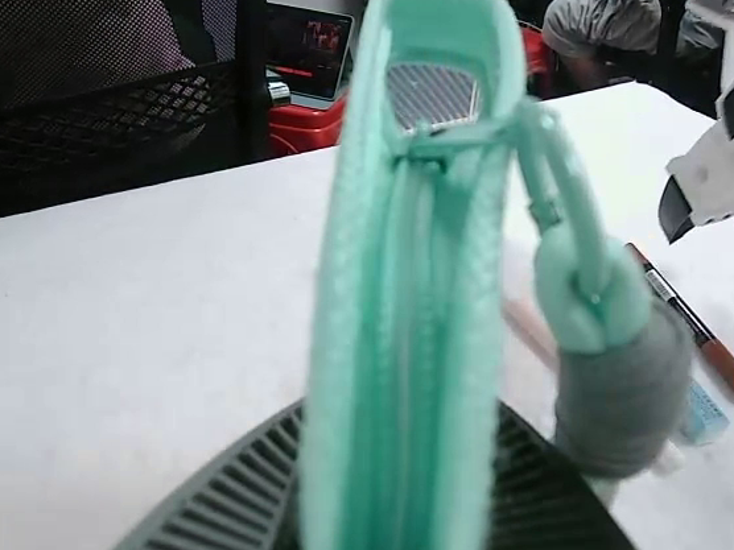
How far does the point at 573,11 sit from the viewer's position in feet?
5.44

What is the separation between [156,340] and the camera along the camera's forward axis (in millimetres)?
353

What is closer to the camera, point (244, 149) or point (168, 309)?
point (168, 309)

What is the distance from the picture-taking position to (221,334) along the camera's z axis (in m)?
0.36

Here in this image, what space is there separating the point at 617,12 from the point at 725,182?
1.50 m

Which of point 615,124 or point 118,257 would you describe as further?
point 615,124

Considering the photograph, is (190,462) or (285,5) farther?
(285,5)

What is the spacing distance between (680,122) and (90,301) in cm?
57.7

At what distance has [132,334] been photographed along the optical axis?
1.172 feet

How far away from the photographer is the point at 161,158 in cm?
72.8

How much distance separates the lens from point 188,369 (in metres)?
0.34

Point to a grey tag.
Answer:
(618, 387)

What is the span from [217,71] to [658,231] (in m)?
0.52

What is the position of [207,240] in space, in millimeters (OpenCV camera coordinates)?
(-114, -25, 430)

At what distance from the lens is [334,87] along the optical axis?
127.4 centimetres

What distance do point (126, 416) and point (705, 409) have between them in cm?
30.1

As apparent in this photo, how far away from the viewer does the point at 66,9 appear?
59.1 cm

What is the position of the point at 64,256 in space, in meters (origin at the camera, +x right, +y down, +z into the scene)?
(-0.207, -0.013, 0.411)
